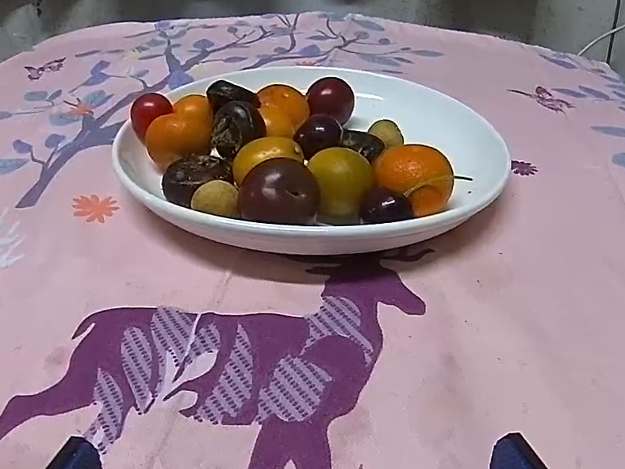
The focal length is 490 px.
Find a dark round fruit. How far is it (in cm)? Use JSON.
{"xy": [278, 190], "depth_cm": 22.9}
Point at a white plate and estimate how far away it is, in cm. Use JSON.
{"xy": [433, 119], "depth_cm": 35.1}
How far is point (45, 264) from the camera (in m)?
0.25
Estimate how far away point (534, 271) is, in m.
0.24
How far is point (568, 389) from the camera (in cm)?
18.6
